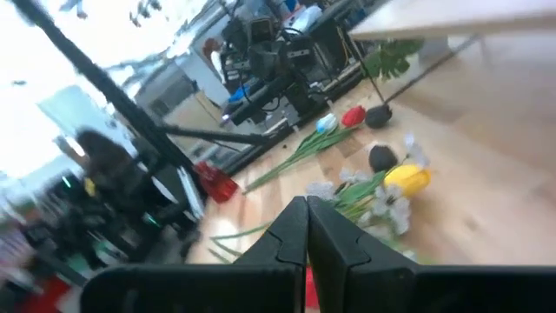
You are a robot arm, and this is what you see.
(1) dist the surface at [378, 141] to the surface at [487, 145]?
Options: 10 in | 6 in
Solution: 6 in
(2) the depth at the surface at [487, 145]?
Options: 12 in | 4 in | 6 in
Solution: 12 in
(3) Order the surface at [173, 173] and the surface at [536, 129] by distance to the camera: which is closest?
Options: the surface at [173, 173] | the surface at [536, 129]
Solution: the surface at [536, 129]
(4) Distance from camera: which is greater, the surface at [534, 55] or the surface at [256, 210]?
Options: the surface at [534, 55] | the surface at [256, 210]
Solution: the surface at [256, 210]
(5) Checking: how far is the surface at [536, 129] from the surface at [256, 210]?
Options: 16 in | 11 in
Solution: 16 in
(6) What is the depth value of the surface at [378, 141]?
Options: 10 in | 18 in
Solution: 18 in
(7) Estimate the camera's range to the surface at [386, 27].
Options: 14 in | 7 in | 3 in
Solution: 14 in
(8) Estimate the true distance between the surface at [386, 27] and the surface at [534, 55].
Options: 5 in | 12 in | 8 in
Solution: 8 in
